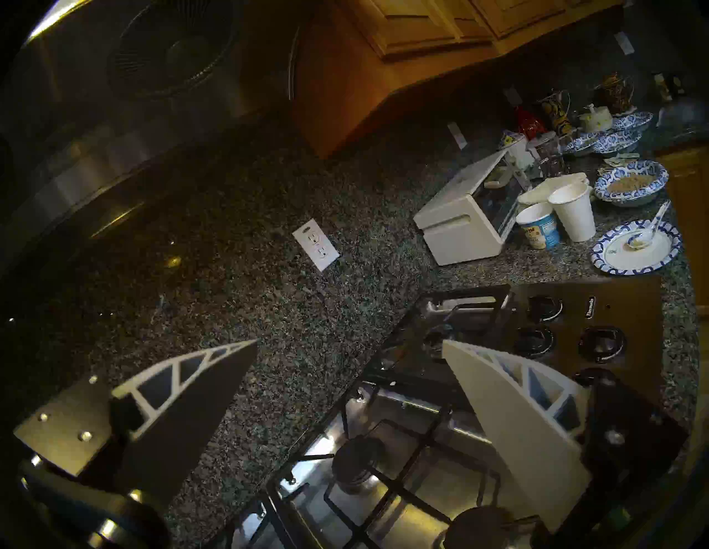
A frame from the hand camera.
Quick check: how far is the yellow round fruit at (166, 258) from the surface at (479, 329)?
I'd need a view that shows the yellow round fruit, and this one doesn't.
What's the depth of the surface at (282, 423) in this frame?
Approx. 54.3 centimetres.
